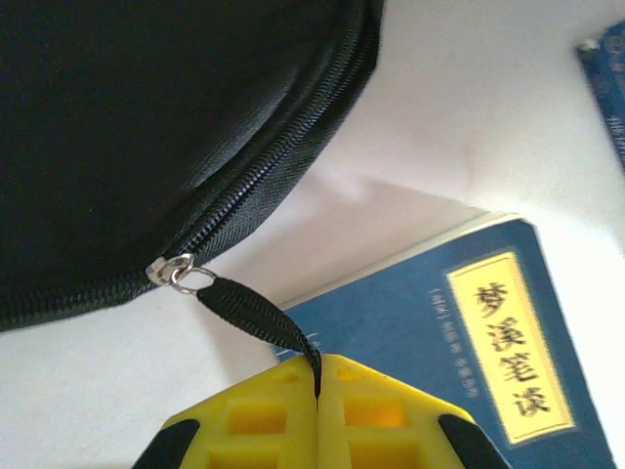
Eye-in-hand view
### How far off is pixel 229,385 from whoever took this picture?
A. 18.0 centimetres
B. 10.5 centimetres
A

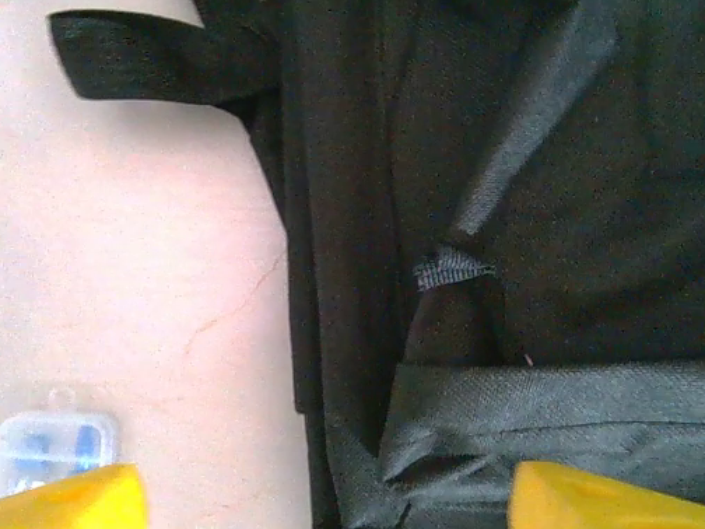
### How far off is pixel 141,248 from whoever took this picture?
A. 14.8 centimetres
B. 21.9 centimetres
B

